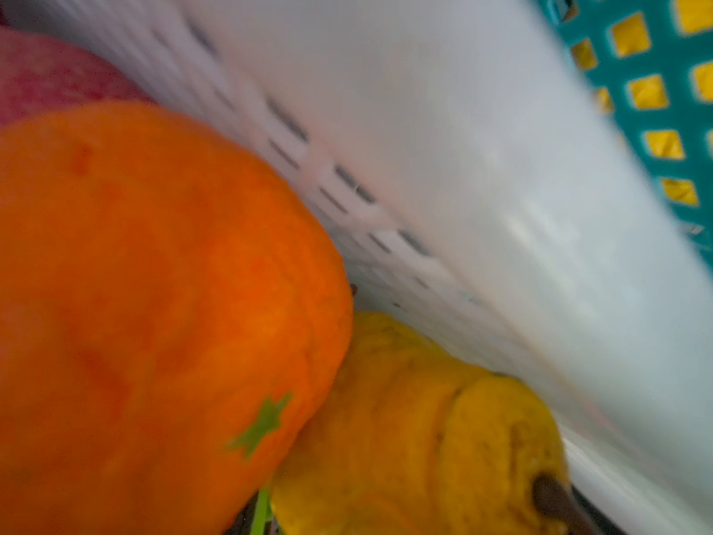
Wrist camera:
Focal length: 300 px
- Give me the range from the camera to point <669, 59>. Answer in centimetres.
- 4.9 cm
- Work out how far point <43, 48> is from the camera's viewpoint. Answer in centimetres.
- 6.3 cm
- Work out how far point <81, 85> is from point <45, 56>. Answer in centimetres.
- 0.7 cm
